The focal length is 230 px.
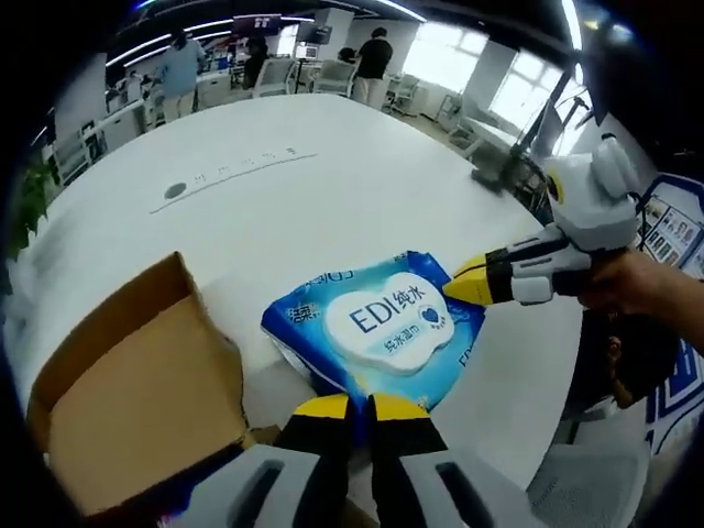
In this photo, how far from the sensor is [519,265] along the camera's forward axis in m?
0.148

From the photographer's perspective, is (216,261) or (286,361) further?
(216,261)

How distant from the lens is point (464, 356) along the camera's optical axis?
0.503ft

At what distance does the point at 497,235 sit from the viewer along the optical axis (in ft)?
1.165

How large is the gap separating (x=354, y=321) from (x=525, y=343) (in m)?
0.241

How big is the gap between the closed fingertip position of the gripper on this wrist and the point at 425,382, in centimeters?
4.2

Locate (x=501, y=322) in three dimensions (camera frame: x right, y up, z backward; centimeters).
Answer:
(17.0, -4.4, -24.8)

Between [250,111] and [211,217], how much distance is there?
51.5 cm

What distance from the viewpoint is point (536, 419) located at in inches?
7.22

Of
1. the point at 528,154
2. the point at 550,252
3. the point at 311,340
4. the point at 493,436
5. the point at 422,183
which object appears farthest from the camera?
the point at 528,154

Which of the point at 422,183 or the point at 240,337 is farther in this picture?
the point at 422,183

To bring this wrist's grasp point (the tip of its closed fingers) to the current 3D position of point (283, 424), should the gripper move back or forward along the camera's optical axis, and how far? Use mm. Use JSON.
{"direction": "forward", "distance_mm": 20}

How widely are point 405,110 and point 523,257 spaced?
4.528 m

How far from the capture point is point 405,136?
1.750ft

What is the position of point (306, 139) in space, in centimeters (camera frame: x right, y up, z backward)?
(-11.7, 30.4, -39.7)

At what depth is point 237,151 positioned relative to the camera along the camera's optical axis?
12.97 inches

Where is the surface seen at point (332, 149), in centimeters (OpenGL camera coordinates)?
(-5.9, 26.6, -38.8)

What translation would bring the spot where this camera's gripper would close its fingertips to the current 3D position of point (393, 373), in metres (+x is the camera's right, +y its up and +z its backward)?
(0.020, 0.000, -0.003)

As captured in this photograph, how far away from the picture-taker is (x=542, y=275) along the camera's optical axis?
128 mm

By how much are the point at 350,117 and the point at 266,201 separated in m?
0.487

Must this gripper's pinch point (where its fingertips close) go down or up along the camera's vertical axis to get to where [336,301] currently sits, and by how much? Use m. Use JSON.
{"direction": "up", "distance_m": 0.041}

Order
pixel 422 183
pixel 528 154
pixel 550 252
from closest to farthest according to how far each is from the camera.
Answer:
pixel 550 252, pixel 422 183, pixel 528 154

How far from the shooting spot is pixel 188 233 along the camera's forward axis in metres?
0.213

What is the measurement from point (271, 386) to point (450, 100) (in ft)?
15.463

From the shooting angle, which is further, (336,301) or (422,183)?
(422,183)

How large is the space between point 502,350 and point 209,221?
37.9cm

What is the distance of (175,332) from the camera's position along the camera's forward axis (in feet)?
0.397
